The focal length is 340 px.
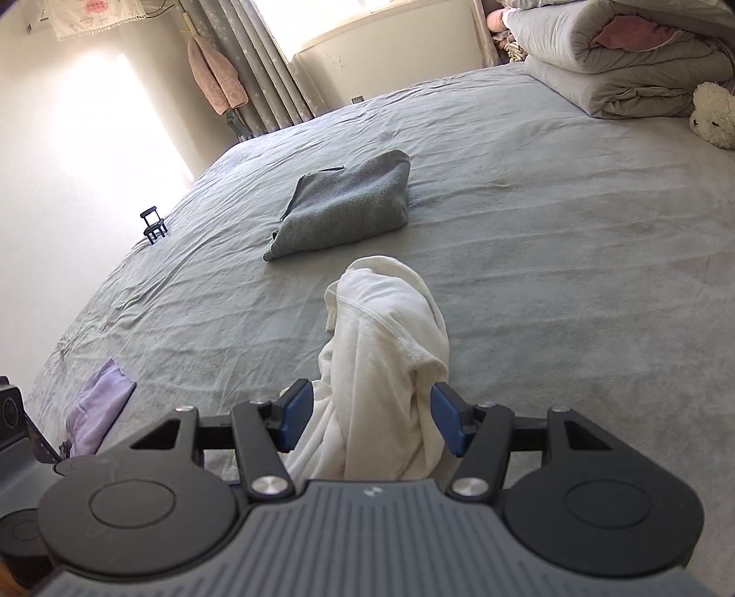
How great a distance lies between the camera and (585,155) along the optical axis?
1.313ft

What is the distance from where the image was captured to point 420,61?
6.313 feet

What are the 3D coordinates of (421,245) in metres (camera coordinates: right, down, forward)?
(0.059, -0.069, 0.390)

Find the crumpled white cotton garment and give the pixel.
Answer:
(386,368)

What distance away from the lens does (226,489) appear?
0.053 metres

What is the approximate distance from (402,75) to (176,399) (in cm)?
246.0

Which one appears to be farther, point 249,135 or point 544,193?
point 249,135

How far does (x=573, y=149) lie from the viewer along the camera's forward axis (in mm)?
425

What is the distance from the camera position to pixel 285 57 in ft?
6.303

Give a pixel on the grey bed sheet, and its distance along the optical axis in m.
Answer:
[551, 239], 0.314 m

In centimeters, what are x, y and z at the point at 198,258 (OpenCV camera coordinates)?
(-36.1, -9.8, 65.4)

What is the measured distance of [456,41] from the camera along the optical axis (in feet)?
5.746

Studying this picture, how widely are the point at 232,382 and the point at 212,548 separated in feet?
1.085

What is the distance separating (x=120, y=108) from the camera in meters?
1.482

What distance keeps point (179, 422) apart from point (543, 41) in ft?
3.038

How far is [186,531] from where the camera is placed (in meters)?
0.041

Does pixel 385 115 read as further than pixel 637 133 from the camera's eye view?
Yes

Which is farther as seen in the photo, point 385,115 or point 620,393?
point 385,115

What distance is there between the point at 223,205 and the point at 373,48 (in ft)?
6.171
